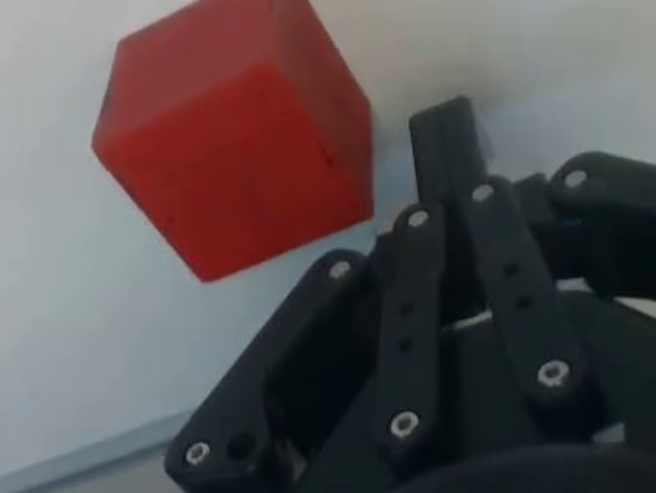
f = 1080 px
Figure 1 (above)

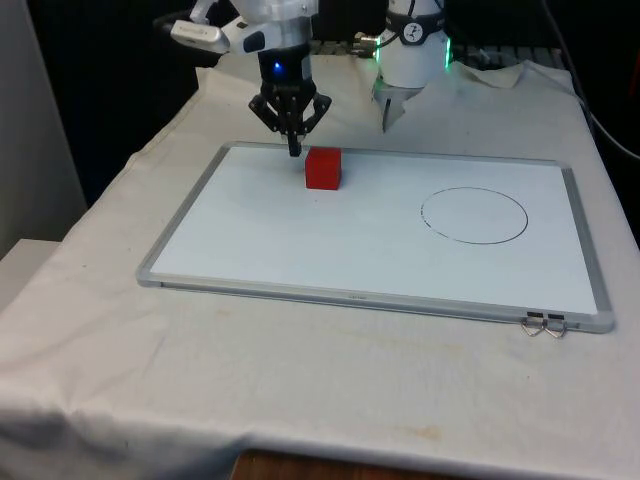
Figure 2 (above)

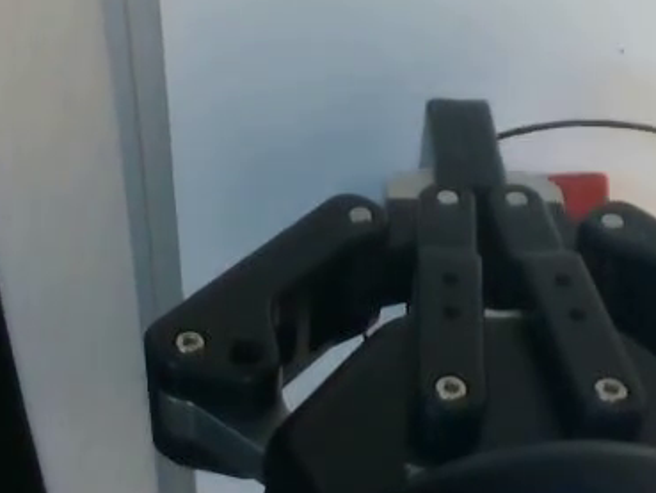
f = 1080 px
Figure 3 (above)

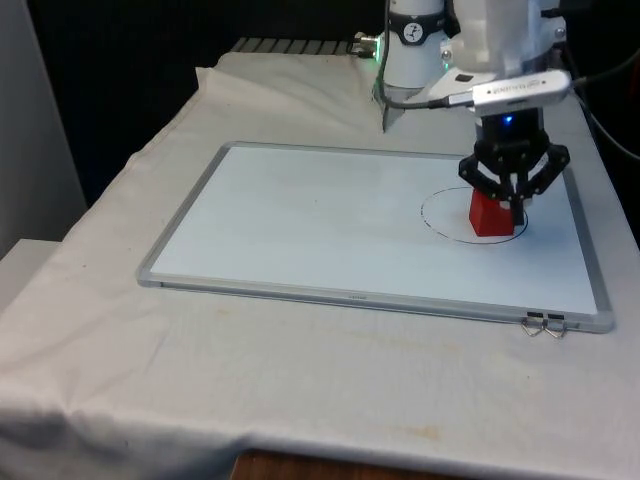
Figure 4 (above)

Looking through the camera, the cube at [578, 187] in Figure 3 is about 31.7 centimetres away.
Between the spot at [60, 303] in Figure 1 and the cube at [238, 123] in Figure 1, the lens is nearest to the cube at [238, 123] in Figure 1.
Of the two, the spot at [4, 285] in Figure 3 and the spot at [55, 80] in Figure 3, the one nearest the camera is the spot at [55, 80] in Figure 3.
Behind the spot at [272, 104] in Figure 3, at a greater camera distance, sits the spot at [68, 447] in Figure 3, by 13.5 centimetres.
